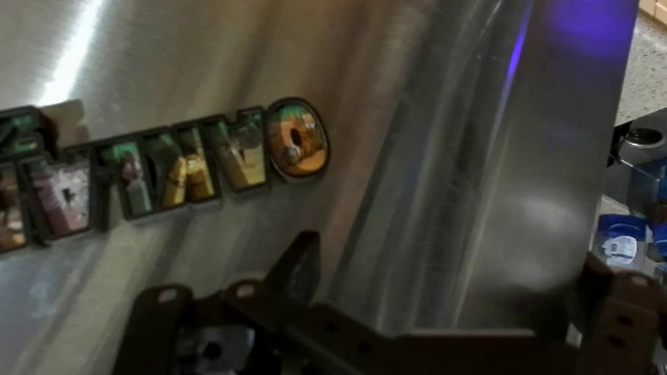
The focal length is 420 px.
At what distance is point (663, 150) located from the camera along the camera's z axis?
3.920 feet

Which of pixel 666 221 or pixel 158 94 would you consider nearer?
pixel 158 94

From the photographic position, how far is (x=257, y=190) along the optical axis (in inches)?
6.94

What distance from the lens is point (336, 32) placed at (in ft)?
0.681

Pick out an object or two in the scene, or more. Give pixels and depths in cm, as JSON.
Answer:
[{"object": "tilted letter ornament", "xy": [185, 169], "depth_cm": 17.0}]

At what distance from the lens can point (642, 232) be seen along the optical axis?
1.257m

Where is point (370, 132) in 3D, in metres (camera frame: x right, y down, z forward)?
(0.017, -0.026, 0.195)

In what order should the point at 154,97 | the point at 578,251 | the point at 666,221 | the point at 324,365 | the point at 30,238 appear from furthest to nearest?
the point at 666,221
the point at 154,97
the point at 30,238
the point at 578,251
the point at 324,365

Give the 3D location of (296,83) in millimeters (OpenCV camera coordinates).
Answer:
(-17, -49, 198)

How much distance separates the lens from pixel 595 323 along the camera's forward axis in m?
0.090

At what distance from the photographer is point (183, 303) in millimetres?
103

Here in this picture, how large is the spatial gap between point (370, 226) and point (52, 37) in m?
0.165

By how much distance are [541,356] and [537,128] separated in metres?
0.079

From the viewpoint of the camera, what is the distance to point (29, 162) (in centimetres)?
16.3

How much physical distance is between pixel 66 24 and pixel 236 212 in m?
0.117

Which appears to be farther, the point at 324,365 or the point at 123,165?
the point at 123,165

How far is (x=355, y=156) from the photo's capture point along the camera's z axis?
0.190 m

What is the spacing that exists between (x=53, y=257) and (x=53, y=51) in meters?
0.093
